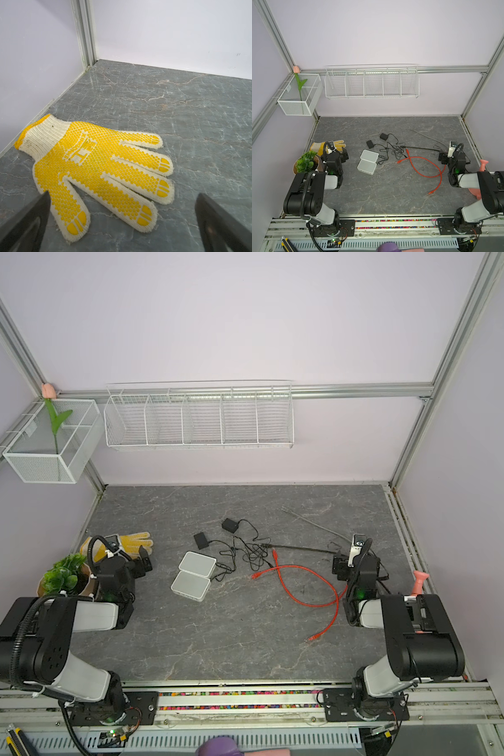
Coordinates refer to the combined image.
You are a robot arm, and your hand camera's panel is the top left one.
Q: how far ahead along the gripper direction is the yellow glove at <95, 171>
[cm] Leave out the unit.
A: 8.9
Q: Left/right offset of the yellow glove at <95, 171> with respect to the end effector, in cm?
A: left: 3.0
